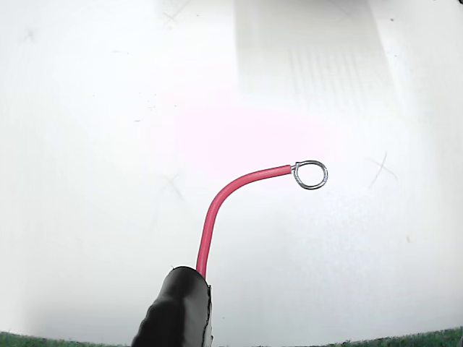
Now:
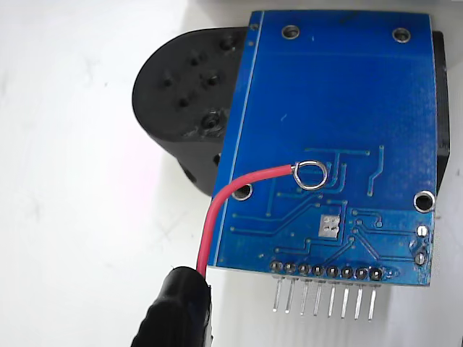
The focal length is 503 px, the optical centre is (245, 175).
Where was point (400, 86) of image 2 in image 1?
out of view
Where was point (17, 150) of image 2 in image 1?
out of view
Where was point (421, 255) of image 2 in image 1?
out of view
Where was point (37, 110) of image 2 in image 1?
out of view
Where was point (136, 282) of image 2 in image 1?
[147, 56]
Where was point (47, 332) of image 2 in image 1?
[48, 126]
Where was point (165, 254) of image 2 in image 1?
[172, 31]
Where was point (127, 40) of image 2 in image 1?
out of view
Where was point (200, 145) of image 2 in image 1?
out of view
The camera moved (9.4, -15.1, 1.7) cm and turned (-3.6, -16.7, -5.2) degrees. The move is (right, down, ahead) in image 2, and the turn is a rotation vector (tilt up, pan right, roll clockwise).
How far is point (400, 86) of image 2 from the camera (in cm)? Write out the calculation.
Match in image 1: out of view, so can't triangulate
Depth ~ 19.0 cm
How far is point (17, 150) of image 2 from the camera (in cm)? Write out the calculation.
Match in image 1: out of view, so can't triangulate
Depth ~ 33.8 cm
